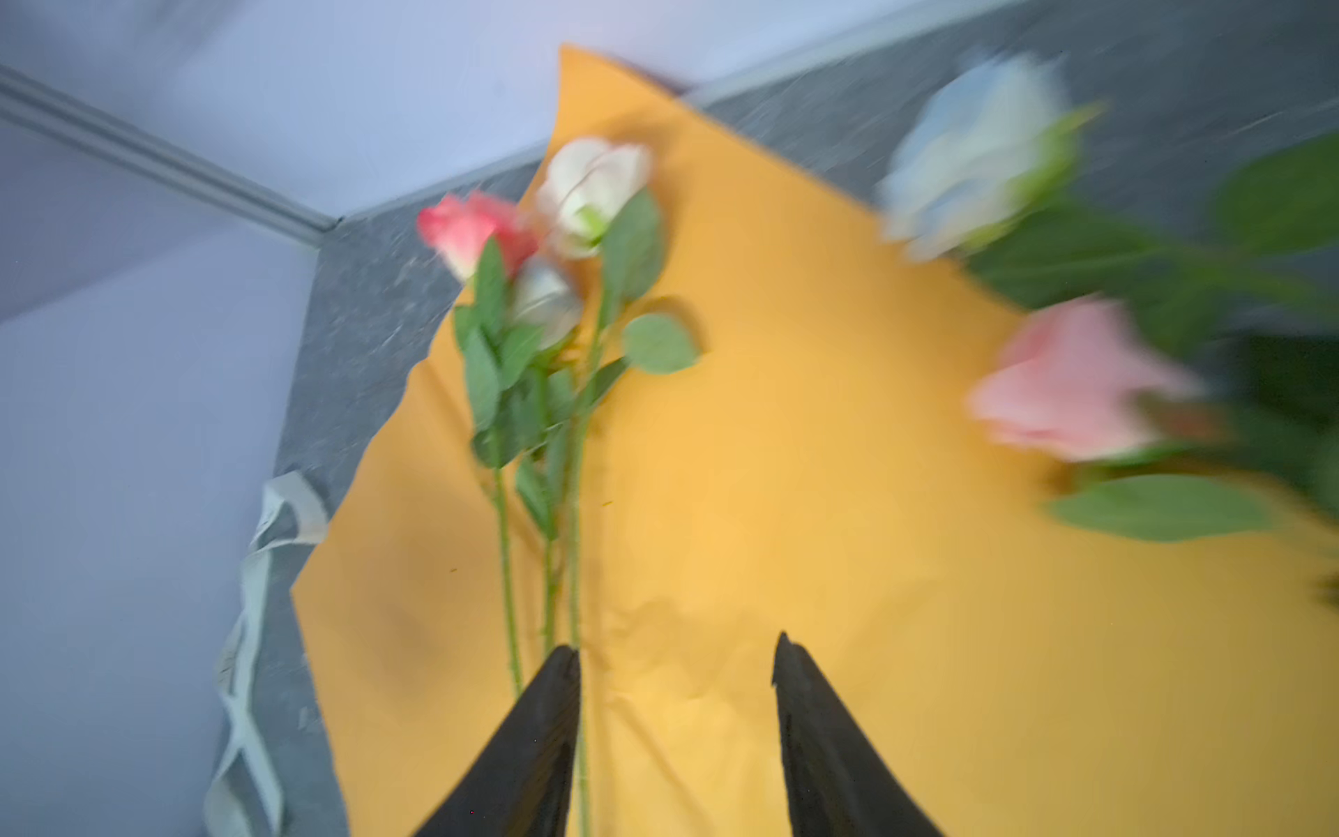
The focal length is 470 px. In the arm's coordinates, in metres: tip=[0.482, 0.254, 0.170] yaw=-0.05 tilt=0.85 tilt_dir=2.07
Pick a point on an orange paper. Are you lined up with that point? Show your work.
Orange paper: at (1076, 681)
Where the gripper would land, going straight down: (835, 582)
Gap right in the image: about 0.087 m
Gap up in the image: about -0.031 m
Image right, in the arm's axes = (cos(yaw), sin(yaw)) = (cos(-0.05), sin(-0.05)) = (0.999, -0.050)
Image up, in the arm's axes = (-sin(yaw), cos(yaw)) = (0.050, 0.999)
Move = gap right * image right + gap up * image up = 0.087 * (0.999, -0.050) + (-0.031) * (0.050, 0.999) = (0.085, -0.035) m
New position = tip + move = (0.482, 0.254) + (0.085, -0.035) = (0.567, 0.219) m
Distance to move = sqrt(0.085^2 + (-0.035)^2) = 0.092 m
Lined up (within 0.02 m)? 0.092 >= 0.02, so no
